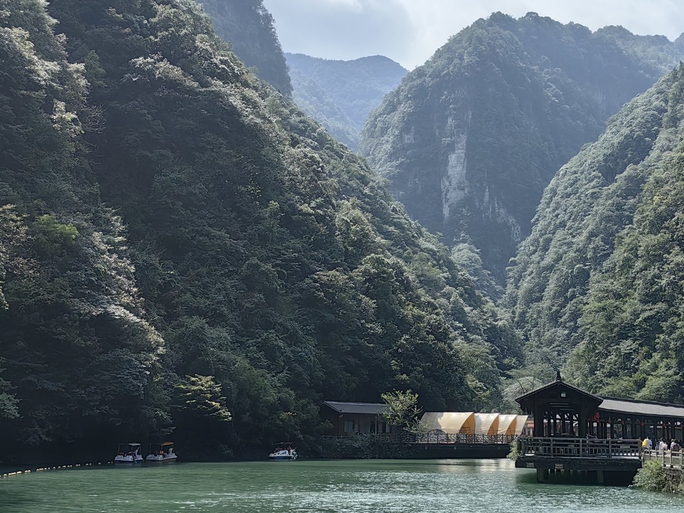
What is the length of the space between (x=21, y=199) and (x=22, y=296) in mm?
7835

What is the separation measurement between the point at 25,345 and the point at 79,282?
17.8ft

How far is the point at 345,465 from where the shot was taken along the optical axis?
251 feet

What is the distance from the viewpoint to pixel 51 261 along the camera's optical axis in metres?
67.7

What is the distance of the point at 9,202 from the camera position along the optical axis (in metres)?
66.9

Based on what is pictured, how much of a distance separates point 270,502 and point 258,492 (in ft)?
17.0

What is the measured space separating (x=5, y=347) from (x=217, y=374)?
19.3 m

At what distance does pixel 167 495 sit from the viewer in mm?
43749

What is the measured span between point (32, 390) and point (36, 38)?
1206 inches

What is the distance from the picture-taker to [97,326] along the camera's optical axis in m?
69.4

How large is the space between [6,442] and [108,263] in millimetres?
14730

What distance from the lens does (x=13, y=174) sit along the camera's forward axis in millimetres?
71034

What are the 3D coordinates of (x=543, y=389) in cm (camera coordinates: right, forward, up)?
(1182, 5785, -775)

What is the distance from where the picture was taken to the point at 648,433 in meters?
68.0

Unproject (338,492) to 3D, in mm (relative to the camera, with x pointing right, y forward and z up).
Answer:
(-132, 47424, -11145)

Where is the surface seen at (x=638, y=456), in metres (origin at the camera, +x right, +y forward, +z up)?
(17.03, 56.52, -11.45)

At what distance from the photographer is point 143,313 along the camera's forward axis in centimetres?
7759

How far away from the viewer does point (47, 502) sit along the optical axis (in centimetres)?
3978
